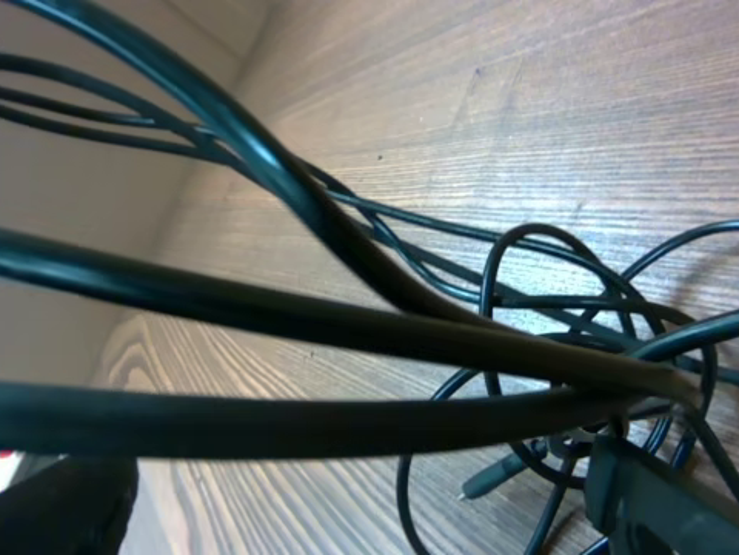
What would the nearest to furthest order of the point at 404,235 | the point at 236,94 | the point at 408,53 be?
1. the point at 404,235
2. the point at 408,53
3. the point at 236,94

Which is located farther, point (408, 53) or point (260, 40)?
point (260, 40)

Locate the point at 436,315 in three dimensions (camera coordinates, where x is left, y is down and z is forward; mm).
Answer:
(-9, 5, 65)

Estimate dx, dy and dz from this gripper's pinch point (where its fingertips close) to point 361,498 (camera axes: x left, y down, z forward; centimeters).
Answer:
(0.4, 6.9, 13.9)

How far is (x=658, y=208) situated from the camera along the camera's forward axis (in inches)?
7.04

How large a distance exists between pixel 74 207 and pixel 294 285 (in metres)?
0.543

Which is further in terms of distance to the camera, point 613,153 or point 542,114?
point 542,114

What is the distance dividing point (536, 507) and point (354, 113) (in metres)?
0.329

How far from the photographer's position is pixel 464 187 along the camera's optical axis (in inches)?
10.47

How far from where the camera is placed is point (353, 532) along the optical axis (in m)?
0.229

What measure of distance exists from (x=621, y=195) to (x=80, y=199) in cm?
76.5

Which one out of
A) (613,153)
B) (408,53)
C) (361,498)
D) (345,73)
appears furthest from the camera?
(345,73)

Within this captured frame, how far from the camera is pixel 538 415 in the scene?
62mm

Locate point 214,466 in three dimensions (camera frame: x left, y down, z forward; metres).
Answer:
(0.110, 0.135, 0.355)

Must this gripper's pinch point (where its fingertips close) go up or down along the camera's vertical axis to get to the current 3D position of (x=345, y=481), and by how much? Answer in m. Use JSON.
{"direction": "down", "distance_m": 0.066}

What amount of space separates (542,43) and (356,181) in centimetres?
15.2

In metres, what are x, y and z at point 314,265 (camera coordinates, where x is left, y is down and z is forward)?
(0.039, -0.008, 0.359)

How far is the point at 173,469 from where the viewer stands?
408 mm

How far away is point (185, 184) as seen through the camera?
2.611 ft

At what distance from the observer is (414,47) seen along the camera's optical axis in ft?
1.234

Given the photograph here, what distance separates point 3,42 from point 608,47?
77.9 cm

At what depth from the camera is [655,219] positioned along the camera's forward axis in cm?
17.8

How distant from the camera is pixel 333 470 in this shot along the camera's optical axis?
0.843ft

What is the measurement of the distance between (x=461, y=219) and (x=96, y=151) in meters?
0.683

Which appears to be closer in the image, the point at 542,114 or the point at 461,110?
the point at 542,114

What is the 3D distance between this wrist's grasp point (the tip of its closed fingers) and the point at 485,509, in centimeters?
11.1

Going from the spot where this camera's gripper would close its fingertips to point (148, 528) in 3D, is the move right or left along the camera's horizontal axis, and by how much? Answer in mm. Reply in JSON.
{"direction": "left", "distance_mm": 178}
